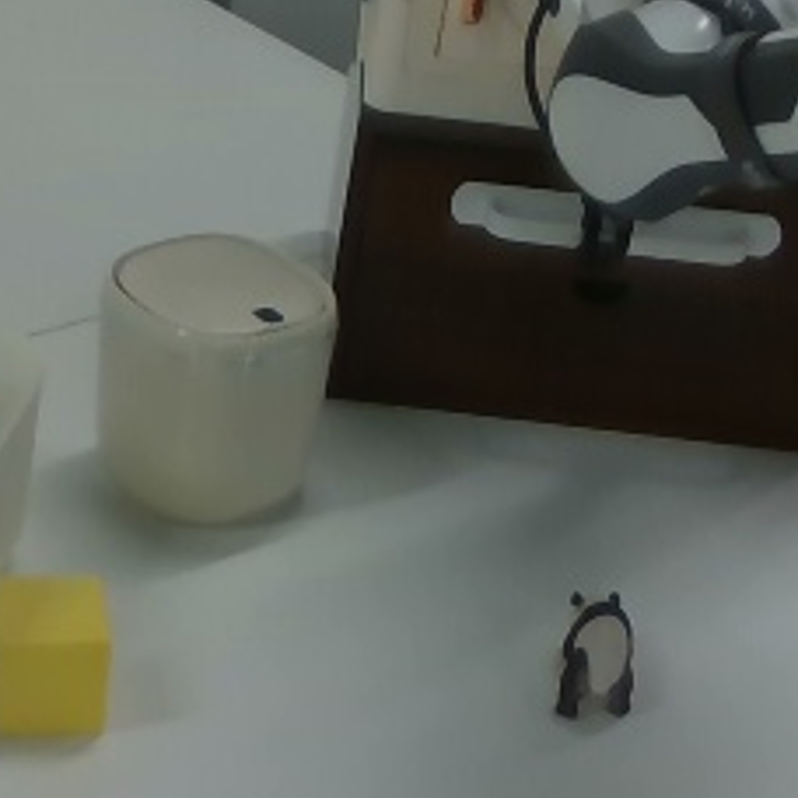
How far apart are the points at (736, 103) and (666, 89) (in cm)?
4.4
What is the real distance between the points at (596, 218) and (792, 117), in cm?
33.9
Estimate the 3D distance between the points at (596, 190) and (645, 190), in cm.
3.1
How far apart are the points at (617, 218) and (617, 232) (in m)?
0.008
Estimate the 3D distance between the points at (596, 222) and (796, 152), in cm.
32.1
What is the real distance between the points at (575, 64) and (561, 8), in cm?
17.1
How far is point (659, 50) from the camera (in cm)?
98.1
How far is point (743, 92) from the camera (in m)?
0.920
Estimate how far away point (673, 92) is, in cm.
95.8
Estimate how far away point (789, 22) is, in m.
0.999
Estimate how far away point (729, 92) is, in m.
0.928
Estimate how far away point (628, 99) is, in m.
0.984
